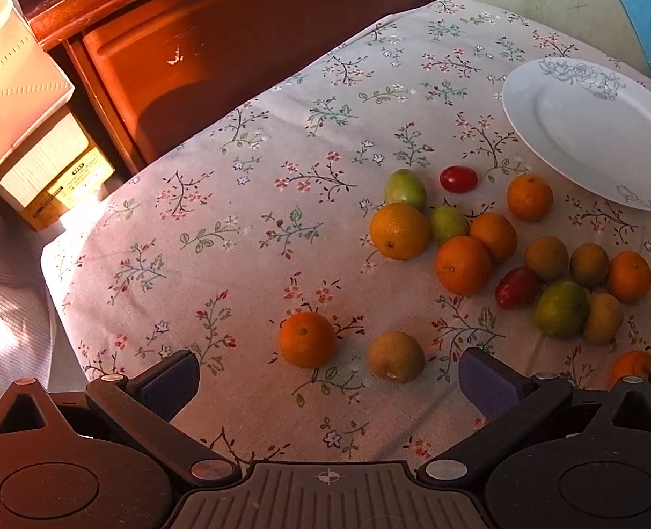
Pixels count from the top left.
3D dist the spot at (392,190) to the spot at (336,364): 11.4cm.
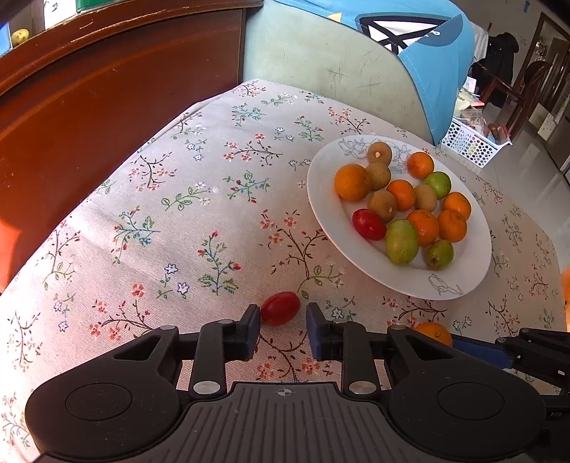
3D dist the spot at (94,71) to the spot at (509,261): 47.0cm.
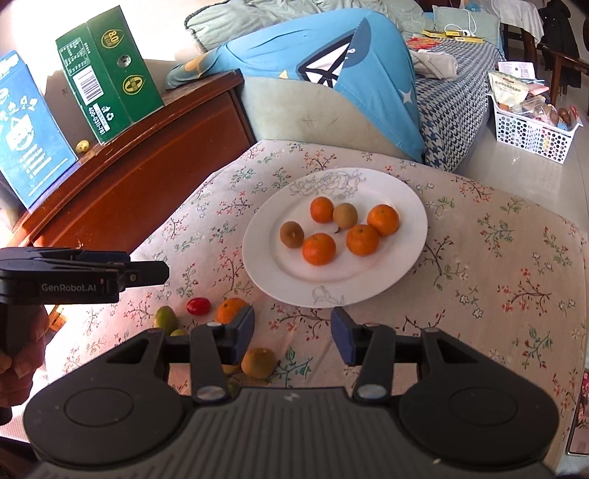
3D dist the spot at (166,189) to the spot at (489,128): 127.4cm.
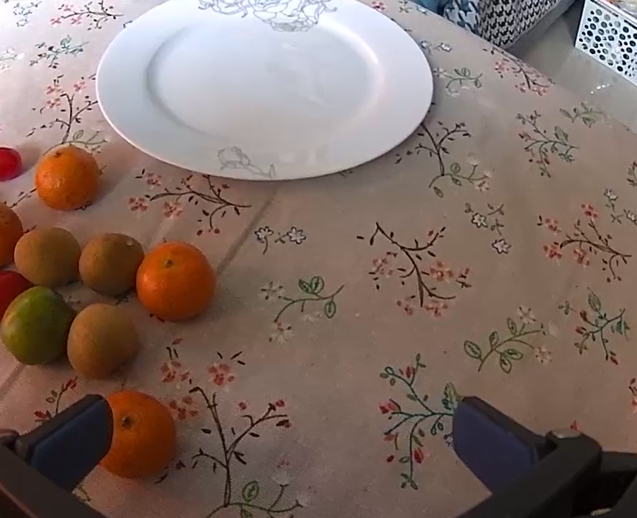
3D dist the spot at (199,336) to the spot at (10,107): 21.0cm.
